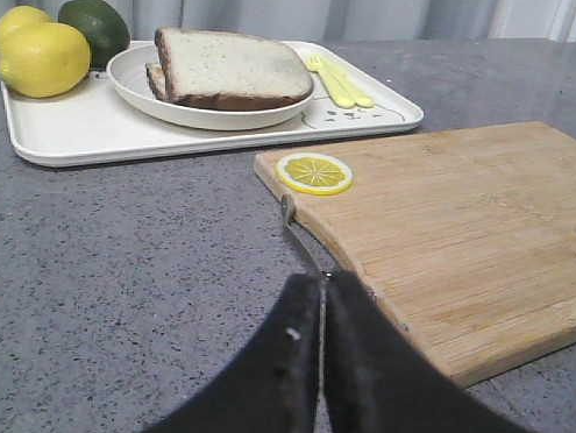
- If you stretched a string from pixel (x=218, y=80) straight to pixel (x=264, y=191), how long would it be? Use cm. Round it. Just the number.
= 13
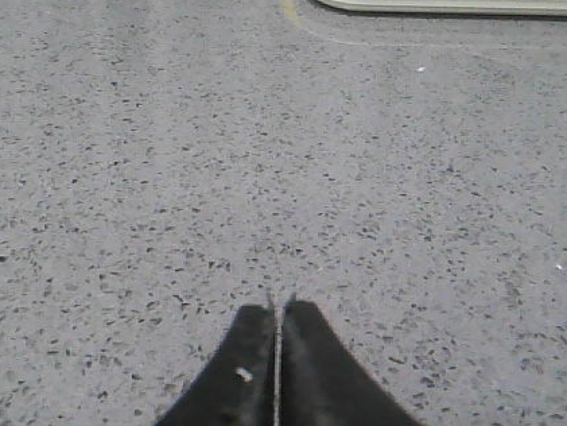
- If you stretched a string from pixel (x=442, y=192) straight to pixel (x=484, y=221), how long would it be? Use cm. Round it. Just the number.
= 2
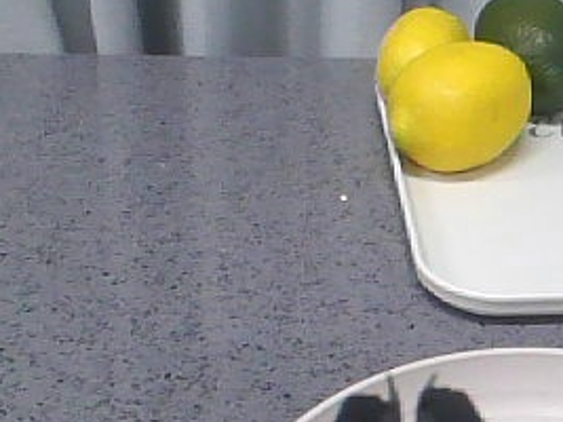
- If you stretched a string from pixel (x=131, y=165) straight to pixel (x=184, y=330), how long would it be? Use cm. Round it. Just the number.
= 16
